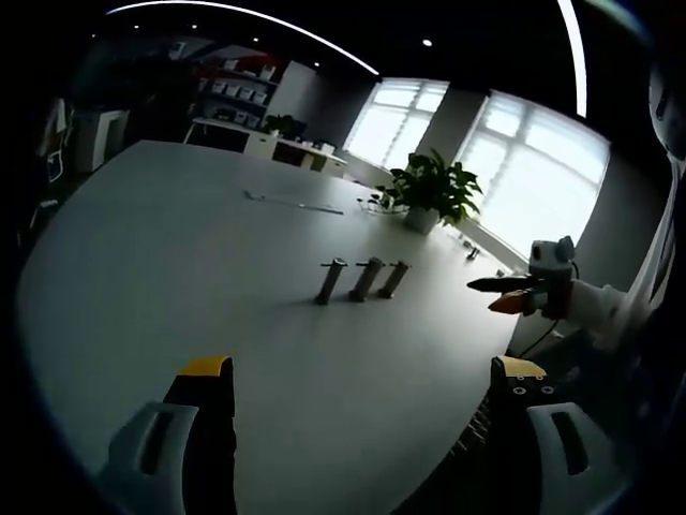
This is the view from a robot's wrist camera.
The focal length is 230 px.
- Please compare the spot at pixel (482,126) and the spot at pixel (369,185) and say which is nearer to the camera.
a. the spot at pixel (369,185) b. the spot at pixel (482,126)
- b. the spot at pixel (482,126)
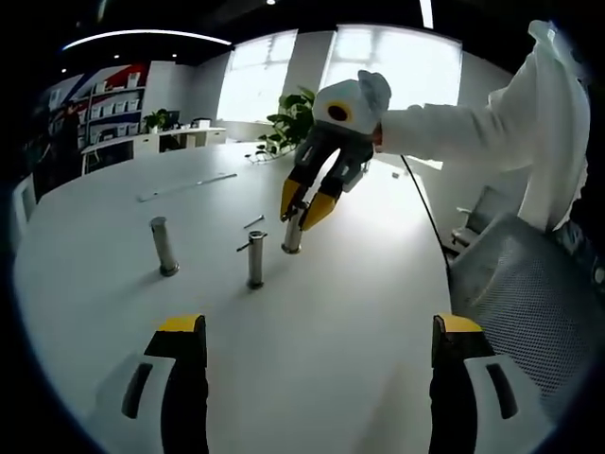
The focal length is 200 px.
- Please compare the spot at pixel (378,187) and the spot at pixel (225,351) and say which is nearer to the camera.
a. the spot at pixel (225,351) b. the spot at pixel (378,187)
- a. the spot at pixel (225,351)
